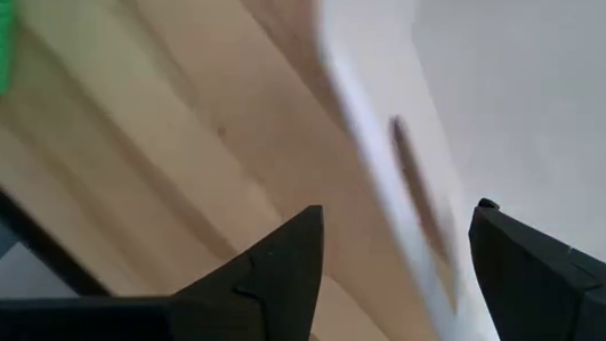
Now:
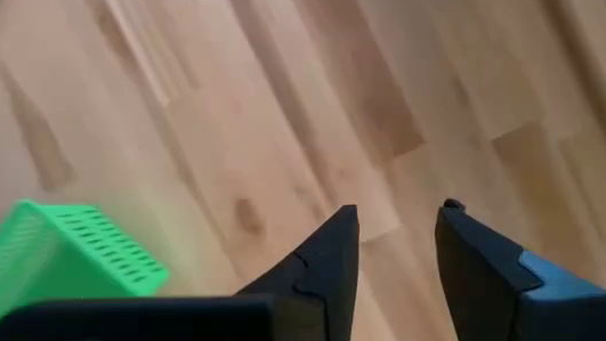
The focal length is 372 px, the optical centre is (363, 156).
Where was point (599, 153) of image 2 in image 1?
out of view
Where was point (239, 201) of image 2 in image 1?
out of view
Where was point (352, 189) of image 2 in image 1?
out of view
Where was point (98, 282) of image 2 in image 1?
out of view
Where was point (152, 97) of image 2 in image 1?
out of view
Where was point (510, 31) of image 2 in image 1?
out of view
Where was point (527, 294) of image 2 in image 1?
on the gripper
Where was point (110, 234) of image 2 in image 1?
out of view
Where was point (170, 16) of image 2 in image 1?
out of view
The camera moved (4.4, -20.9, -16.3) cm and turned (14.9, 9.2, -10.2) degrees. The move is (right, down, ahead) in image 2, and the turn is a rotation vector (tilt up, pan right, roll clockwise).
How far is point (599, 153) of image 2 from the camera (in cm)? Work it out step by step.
Same point in image 1: out of view, so can't triangulate
Depth by eye ≈ 27.2 cm
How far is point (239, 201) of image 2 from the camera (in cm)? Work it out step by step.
Same point in image 1: out of view, so can't triangulate
Depth by eye ≈ 29.3 cm
